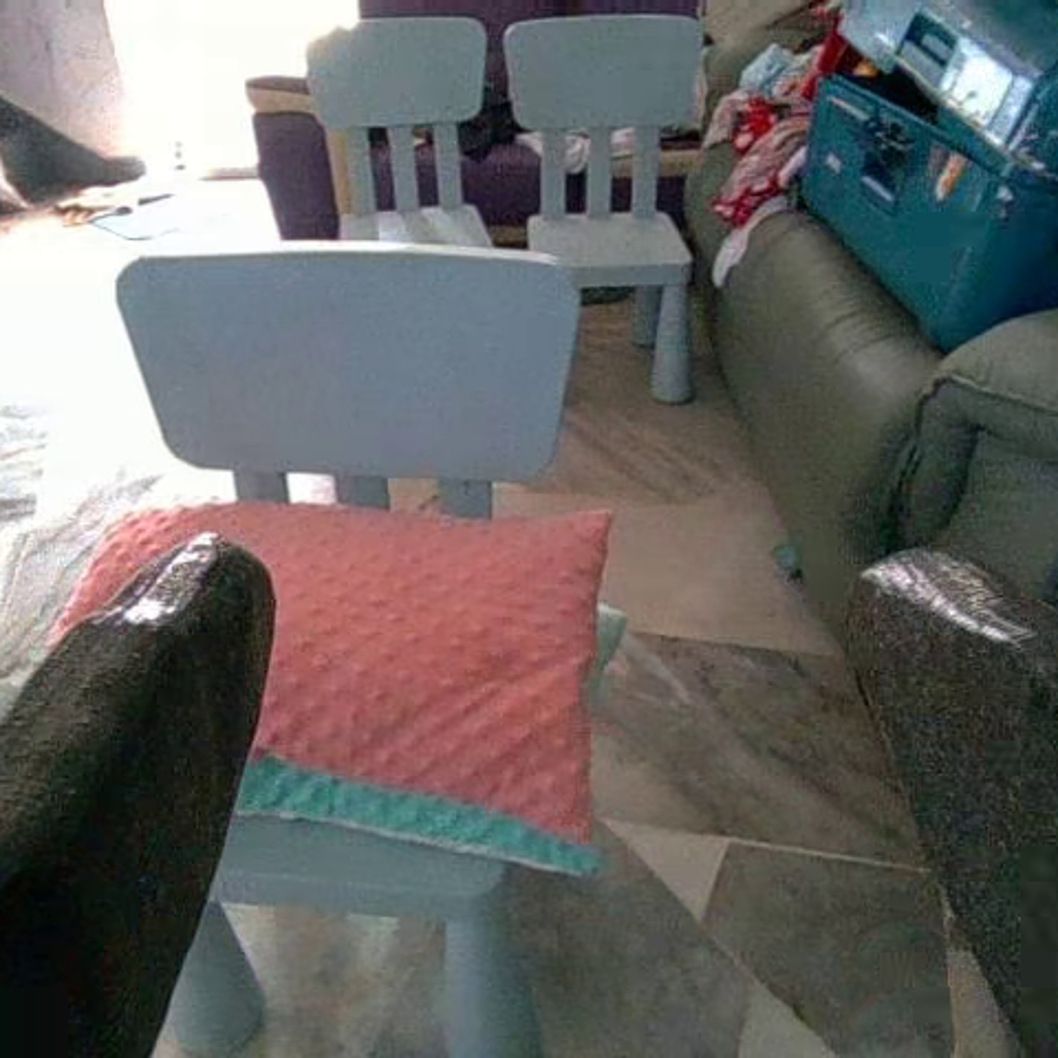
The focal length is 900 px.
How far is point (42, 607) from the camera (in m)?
1.354
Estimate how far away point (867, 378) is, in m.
0.972
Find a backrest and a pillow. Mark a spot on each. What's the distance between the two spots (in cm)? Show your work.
Backrest: at (355, 362), depth ≈ 72.8 cm
Pillow: at (426, 717), depth ≈ 59.8 cm
Gap in the image plane ≈ 26.7 cm
Depth gap = 72.8 − 59.8 = 13.0 cm
Total distance = √(gap in the image plane² + depth gap²) = √(26.7² + 13.0²) = 29.7 cm
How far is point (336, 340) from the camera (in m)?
0.720
